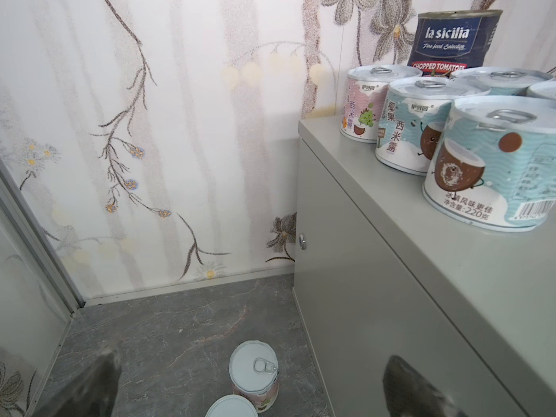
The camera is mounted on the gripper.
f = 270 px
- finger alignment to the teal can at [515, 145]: 6 in to the right; 2 in up.
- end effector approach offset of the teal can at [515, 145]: 3 in.
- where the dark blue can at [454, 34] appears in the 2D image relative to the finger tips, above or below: Above.
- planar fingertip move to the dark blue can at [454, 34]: 8 in to the right; 5 in up.
